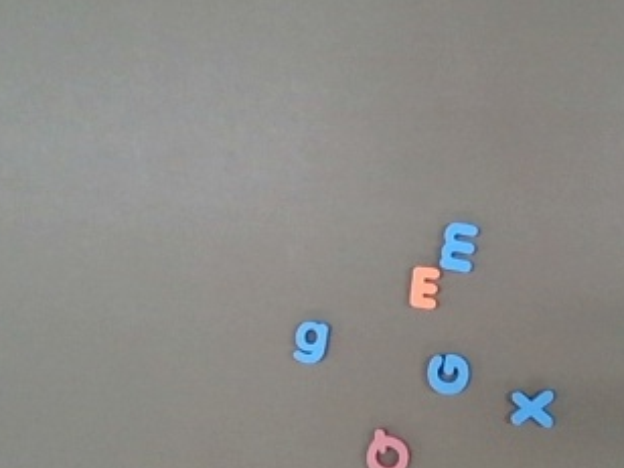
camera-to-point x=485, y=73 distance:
0.597 meters
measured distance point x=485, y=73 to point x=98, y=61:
0.305 meters
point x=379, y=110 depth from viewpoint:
0.609 meters
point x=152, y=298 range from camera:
0.638 meters
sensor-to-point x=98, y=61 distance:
0.639 meters
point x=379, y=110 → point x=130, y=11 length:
0.212 meters
